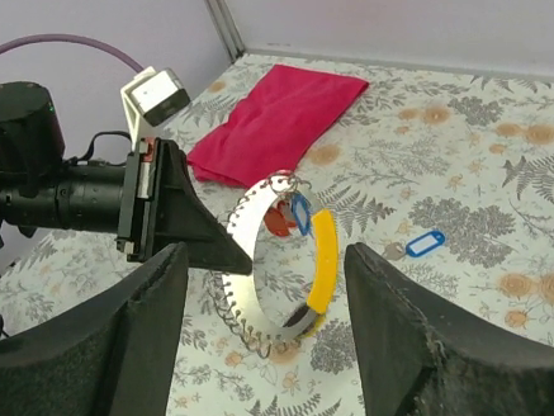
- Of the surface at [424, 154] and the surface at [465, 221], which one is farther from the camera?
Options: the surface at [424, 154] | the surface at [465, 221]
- the surface at [424, 154]
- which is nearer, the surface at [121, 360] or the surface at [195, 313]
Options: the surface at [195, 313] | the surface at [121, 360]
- the surface at [121, 360]
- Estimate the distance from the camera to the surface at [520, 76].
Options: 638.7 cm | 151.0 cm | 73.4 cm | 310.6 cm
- 73.4 cm
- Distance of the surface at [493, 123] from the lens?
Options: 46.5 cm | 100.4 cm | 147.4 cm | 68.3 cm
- 68.3 cm
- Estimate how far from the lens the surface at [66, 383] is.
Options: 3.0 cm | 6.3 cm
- 6.3 cm
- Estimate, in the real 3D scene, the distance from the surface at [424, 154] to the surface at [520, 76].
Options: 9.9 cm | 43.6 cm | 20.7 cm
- 20.7 cm
